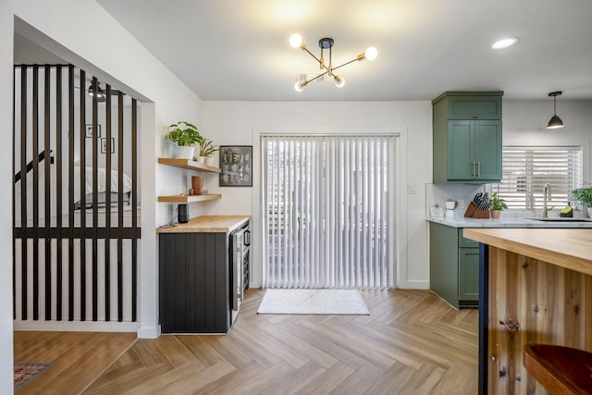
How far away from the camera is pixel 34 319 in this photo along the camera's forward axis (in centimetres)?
254

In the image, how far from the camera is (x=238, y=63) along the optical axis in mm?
2637

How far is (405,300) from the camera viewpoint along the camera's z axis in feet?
10.8

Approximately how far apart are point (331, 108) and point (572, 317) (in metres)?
3.16

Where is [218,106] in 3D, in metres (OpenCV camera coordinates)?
(-1.02, -1.20, 3.73)

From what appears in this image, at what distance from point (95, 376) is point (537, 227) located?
4446 mm

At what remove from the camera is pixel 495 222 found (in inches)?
121

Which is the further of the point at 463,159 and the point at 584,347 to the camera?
the point at 463,159

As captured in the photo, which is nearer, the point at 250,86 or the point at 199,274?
the point at 199,274

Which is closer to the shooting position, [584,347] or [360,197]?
[584,347]

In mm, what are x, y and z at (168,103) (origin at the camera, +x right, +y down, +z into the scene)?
(-1251, -928, 2764)

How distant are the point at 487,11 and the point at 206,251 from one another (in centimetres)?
273

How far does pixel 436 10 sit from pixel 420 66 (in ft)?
2.87

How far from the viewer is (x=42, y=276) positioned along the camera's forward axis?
2.53 metres

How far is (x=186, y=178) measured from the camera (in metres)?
3.32

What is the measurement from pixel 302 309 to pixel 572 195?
3.82 meters

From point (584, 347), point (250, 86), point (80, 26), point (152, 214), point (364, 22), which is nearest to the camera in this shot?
point (584, 347)

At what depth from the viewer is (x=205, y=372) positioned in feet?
6.56

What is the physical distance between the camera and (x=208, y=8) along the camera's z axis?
184 cm

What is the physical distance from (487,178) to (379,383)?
2.73 meters

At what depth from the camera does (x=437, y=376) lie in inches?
76.8

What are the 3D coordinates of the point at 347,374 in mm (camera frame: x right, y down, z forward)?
(362, 1244, 1979)

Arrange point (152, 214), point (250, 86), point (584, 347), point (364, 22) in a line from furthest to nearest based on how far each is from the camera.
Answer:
1. point (250, 86)
2. point (152, 214)
3. point (364, 22)
4. point (584, 347)
